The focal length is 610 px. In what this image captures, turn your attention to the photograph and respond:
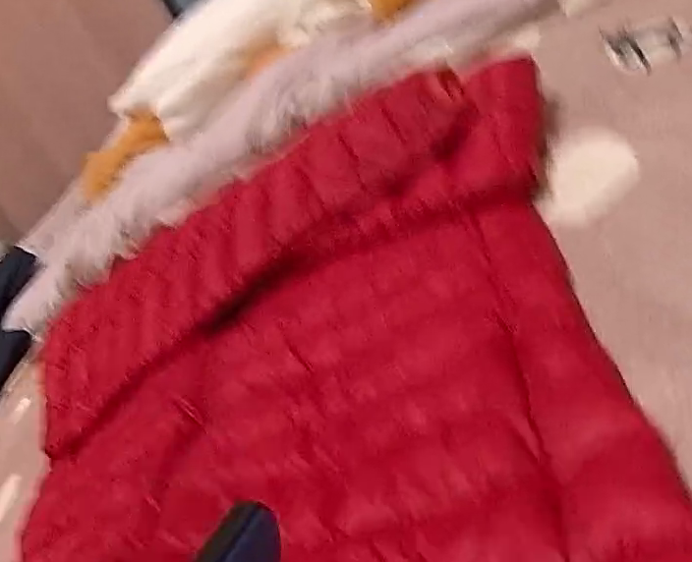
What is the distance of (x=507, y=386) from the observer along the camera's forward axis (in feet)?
0.657

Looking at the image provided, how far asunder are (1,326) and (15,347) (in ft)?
0.357

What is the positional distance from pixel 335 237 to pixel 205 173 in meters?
0.401

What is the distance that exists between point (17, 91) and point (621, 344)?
183.7cm

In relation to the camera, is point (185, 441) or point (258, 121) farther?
point (258, 121)

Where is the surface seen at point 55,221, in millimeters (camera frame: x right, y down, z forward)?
(-734, -160, 1382)

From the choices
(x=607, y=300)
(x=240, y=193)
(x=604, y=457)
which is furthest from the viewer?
(x=240, y=193)

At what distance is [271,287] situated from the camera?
0.367m

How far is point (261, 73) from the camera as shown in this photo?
751 millimetres

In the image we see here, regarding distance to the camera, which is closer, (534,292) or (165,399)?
(534,292)

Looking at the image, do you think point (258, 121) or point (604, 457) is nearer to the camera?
point (604, 457)

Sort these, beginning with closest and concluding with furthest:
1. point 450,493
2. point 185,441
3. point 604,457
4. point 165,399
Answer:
point 604,457
point 450,493
point 185,441
point 165,399

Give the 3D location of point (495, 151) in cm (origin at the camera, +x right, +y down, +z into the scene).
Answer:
(8.0, -7.2, 32.2)

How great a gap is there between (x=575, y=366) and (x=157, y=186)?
2.156 feet

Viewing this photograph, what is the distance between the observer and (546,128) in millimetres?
374

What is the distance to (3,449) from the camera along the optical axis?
645mm

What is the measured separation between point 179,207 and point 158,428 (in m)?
0.451

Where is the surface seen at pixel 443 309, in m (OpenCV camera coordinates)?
(0.041, 0.012, 0.252)

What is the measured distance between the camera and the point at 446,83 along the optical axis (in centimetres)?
38.4

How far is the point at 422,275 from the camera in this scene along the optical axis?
0.920ft

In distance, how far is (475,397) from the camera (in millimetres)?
205

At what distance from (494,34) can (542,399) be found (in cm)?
49.7

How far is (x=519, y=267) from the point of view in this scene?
0.248 m
